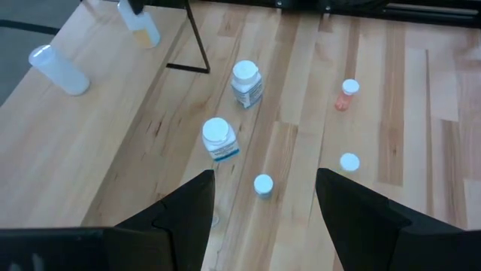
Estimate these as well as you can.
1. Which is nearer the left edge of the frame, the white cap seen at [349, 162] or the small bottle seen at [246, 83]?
the small bottle
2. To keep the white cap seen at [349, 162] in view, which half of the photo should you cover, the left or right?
left
